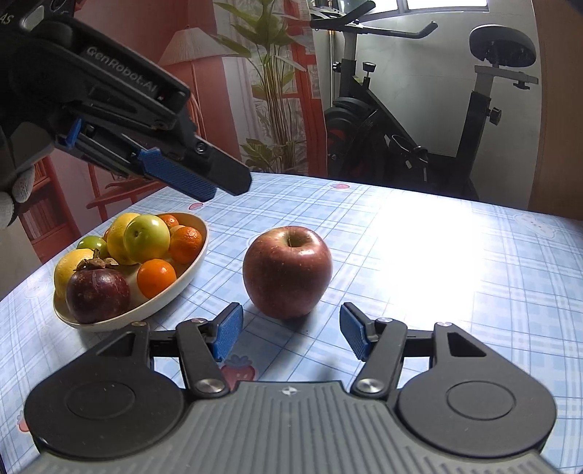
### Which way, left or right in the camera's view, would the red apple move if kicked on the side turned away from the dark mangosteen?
left

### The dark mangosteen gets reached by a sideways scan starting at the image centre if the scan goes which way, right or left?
left

